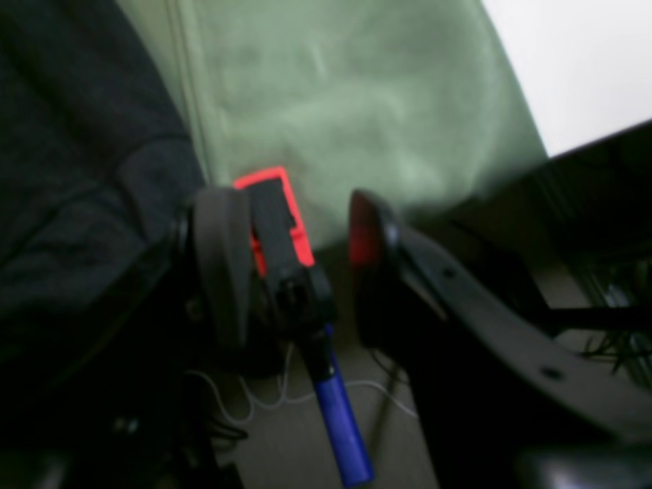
Input: What's the range from the camera to the point at (x=559, y=288)?
Output: 886 mm.
Input: What's the range from the camera to the point at (x=409, y=45)?
Output: 203 mm.
Input: What's the range from the camera to the point at (x=75, y=229)?
Output: 182 mm.
Input: What's the range from the camera to the point at (x=254, y=449)?
Output: 787 mm.
Input: What's the range from the camera to the point at (x=261, y=145)?
Output: 194 mm.
Input: What's the range from the camera to the point at (x=295, y=93)?
Output: 199 mm.
Input: If I'm looking through this camera, how far away is the point at (x=142, y=175)?
Output: 178 mm.
